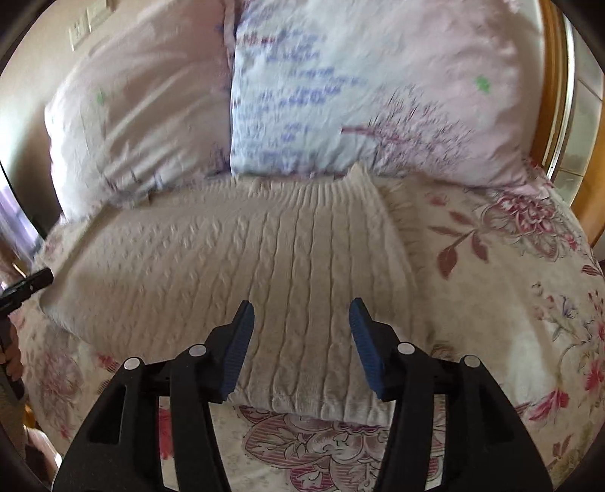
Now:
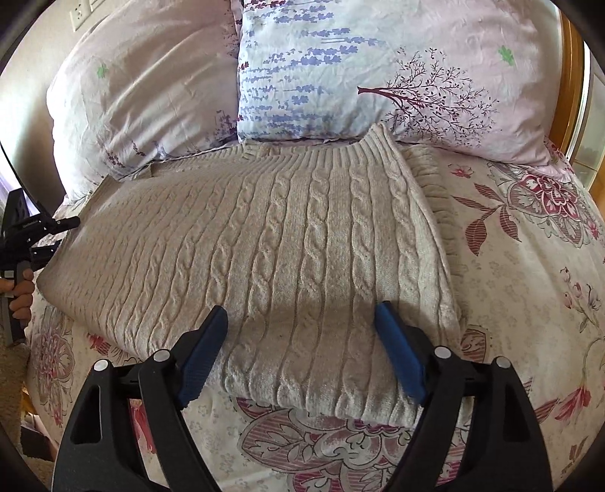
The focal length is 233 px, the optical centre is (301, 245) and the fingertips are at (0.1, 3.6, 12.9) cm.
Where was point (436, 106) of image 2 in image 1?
[413, 142]
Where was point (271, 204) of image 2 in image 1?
[264, 240]
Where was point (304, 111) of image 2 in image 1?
[293, 148]
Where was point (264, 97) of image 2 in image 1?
[255, 134]
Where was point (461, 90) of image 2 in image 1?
[437, 124]
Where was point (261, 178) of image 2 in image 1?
[254, 215]
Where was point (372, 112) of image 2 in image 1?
[354, 149]
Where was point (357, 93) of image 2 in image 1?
[340, 132]
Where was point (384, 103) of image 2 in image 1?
[365, 140]
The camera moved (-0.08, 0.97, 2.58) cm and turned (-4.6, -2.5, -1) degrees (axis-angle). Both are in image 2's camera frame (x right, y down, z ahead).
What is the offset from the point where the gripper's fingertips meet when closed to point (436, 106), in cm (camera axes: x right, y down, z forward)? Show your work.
Match in image 1: (413, 142)
Lens distortion: too large to triangulate
Estimated depth: about 15.9 cm
Right of the camera: about 12.4 cm
Down from the camera: about -12.7 cm
From the fingertips = (right, down, depth) - fingertips = (12.4, -12.7, 15.9) - (0.1, 3.6, 12.9) = (12.3, -16.3, 3.0) cm
Between the fingers? no
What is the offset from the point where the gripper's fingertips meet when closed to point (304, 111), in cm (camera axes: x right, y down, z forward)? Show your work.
Match in image 1: (293, 148)
Lens distortion: too large to triangulate
Estimated depth: about 20.5 cm
Right of the camera: about 0.3 cm
Down from the camera: about -13.4 cm
From the fingertips = (right, down, depth) - fingertips = (0.3, -13.4, 20.5) - (0.1, 3.6, 12.9) = (0.2, -17.0, 7.6) cm
Between the fingers? no
